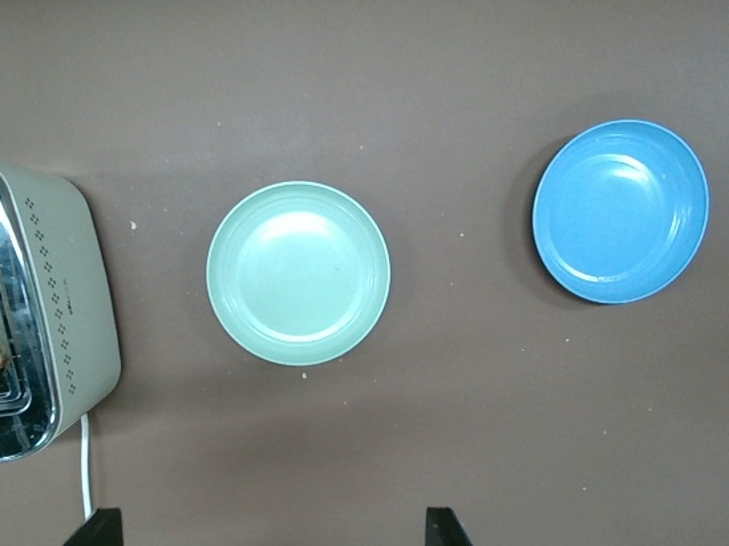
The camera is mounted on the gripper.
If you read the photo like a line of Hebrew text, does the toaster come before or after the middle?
after
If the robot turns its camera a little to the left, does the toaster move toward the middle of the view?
yes
